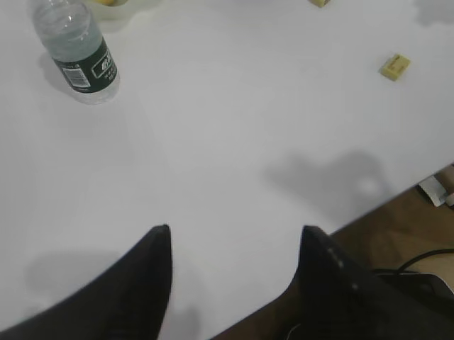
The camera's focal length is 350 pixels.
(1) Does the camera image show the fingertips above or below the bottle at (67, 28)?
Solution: Below.
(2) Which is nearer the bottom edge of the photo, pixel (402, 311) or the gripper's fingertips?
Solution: Pixel (402, 311).
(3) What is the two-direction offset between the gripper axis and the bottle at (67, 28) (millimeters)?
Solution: 160 mm to the left, 70 mm up.
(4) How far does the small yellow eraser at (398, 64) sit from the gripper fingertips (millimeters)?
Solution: About 412 mm.
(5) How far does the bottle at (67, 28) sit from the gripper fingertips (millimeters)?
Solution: About 317 mm.
